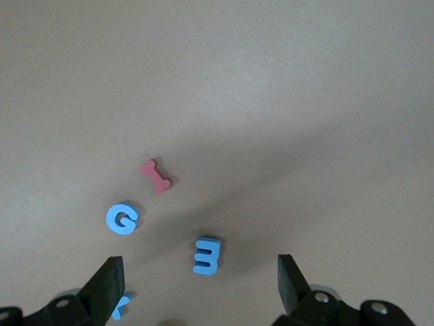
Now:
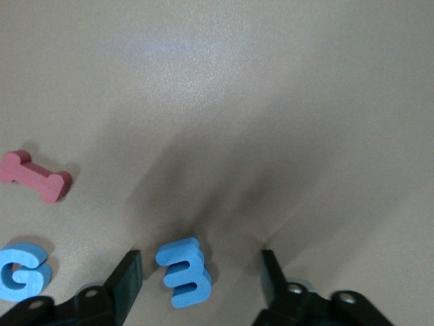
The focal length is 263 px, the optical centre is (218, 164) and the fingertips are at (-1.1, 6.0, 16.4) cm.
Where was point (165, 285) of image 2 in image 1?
[193, 258]
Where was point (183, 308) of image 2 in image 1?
[196, 273]
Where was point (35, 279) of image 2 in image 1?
[131, 225]
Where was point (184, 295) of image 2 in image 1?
[201, 267]
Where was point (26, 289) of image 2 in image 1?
[124, 229]
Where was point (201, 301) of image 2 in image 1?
[208, 274]
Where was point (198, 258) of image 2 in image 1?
[217, 251]
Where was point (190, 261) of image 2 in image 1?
[213, 251]
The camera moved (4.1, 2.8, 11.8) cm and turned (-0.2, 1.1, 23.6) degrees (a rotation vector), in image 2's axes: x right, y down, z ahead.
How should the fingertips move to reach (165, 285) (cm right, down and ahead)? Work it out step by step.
Same point in image 1: (193, 258)
Lens distortion: small
Without the rotation = (193, 258) rotated by (0.2, -1.1, -23.6) degrees = (228, 260)
Shift in x = 228 - 165 = 63 px
Pixels from centre = 228 - 218 = 10 px
Depth = (focal length · move right - pixels from centre · move ahead) / shift = (263 · 4.1 - 10 · 11.8) / 63 = (1078.3 - 118) / 63 = 960.3 / 63 = 15.2 cm
Right of the camera = (x - centre x) · depth / focal length = (165 - 218) · 15.2 / 263 = -3.1 cm
Down from the camera = (y - centre y) · depth / focal length = (285 - 164) · 15.2 / 263 = 7.0 cm
Offset = (right, down, depth) - fingertips = (-3.1, 7.0, 15.2) - (-1.1, 6.0, 16.4) = (-2.0, 1.0, -1.2) cm
Would the fingertips close on that exact spot? maybe
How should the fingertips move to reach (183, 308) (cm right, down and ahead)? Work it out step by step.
Same point in image 1: (196, 273)
Lens distortion: small
Without the rotation = (196, 273) rotated by (0.2, -1.1, -23.6) degrees = (236, 273)
Shift in x = 236 - 183 = 53 px
Pixels from centre = 236 - 218 = 18 px
Depth = (focal length · move right - pixels from centre · move ahead) / shift = (263 · 4.1 - 18 · 11.8) / 53 = (1078.3 - 212.4) / 53 = 865.9 / 53 = 16.3 cm
Right of the camera = (x - centre x) · depth / focal length = (183 - 218) · 16.3 / 263 = -2.2 cm
Down from the camera = (y - centre y) · depth / focal length = (308 - 164) · 16.3 / 263 = 8.9 cm
Offset = (right, down, depth) - fingertips = (-2.2, 8.9, 16.3) - (-1.1, 6.0, 16.4) = (-1.1, 2.9, -0.1) cm
Would the fingertips close on that exact spot? no
